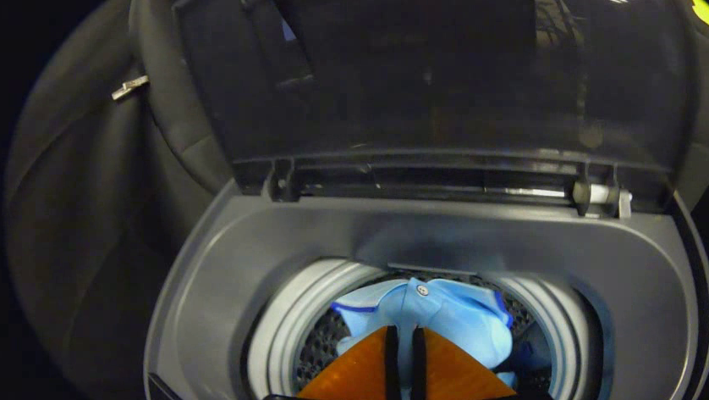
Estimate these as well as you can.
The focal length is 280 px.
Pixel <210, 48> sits 16.4 cm from the camera.
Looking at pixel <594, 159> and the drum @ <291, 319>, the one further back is the drum @ <291, 319>.
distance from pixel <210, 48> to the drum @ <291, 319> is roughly 26.8 cm
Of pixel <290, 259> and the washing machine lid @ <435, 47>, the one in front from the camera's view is the washing machine lid @ <435, 47>.
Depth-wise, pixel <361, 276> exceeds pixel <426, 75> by 10.1 cm.
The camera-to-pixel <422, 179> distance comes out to 17.9 cm.
